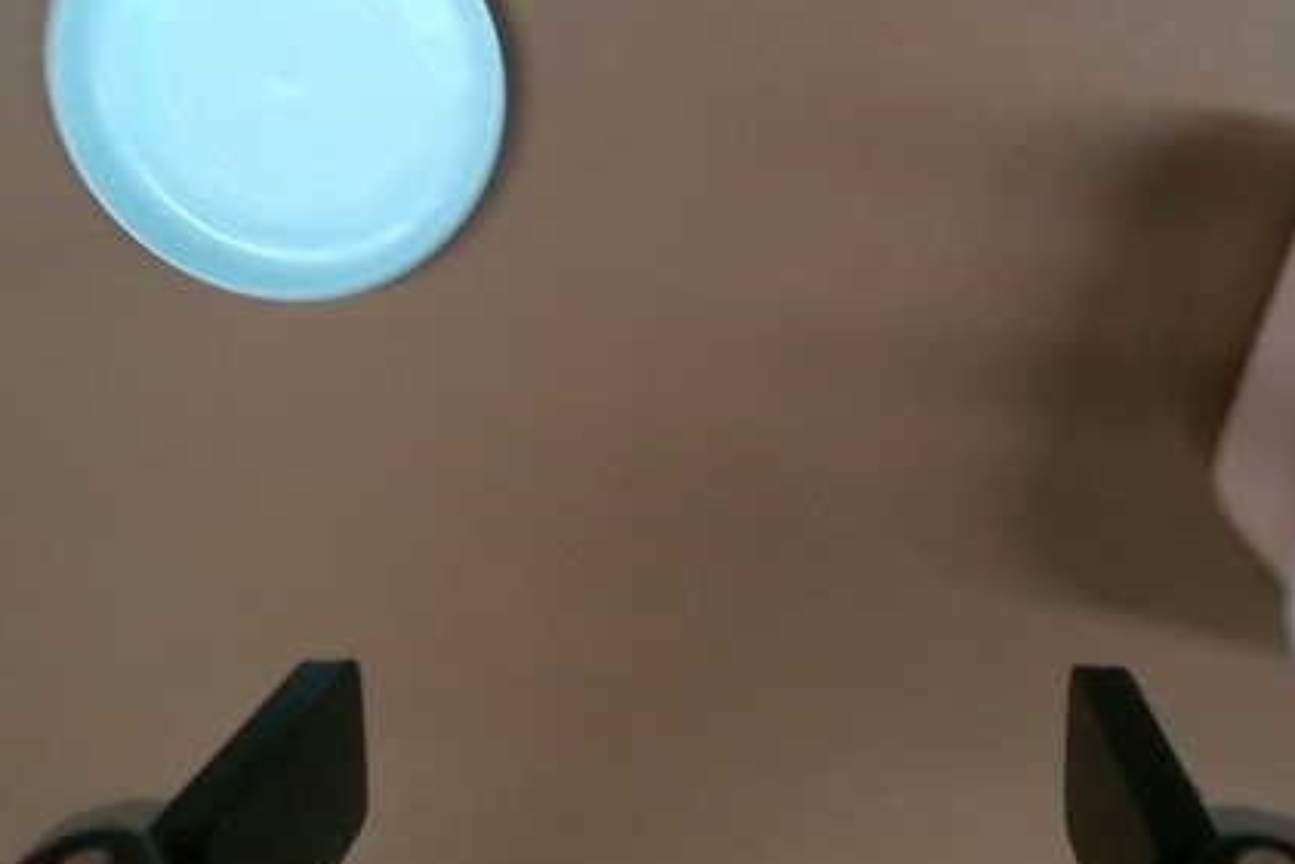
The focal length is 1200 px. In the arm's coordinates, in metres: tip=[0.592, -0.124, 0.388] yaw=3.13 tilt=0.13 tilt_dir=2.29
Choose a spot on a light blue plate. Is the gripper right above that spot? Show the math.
Light blue plate: at (275, 75)
Spot straight below the gripper: (691, 261)
Offset right in the image: about -0.174 m
Offset up in the image: about 0.089 m
Image right, in the arm's axes = (cos(yaw), sin(yaw)) = (cos(3.13), sin(3.13)) = (-1.000, 0.012)
Image up, in the arm's axes = (-sin(yaw), cos(yaw)) = (-0.012, -1.000)
Move = offset right * image right + offset up * image up = -0.174 * (-1.000, 0.012) + 0.089 * (-0.012, -1.000) = (0.173, -0.091) m
Target = tip + move = (0.592, -0.124) + (0.173, -0.091) = (0.765, -0.215) m
Length of the move = sqrt(0.173^2 + (-0.091)^2) = 0.195 m
Lined up (within 0.02 m)? 0.195 >= 0.02, so no
